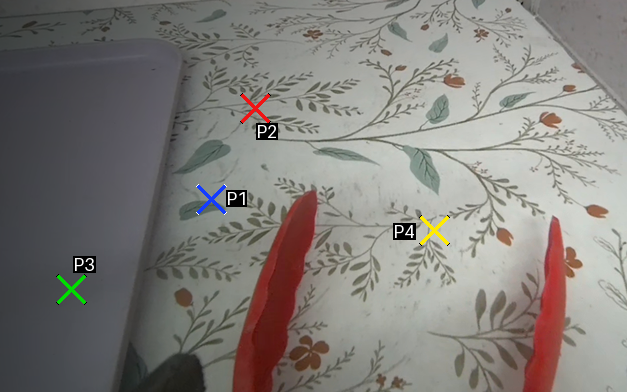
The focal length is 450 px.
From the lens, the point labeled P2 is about 0.312 m away.
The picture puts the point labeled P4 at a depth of 0.232 m.
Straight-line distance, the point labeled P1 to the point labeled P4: 0.121 m.
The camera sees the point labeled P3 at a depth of 0.234 m.
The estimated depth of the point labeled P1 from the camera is 0.264 m.
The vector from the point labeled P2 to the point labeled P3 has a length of 0.137 m.
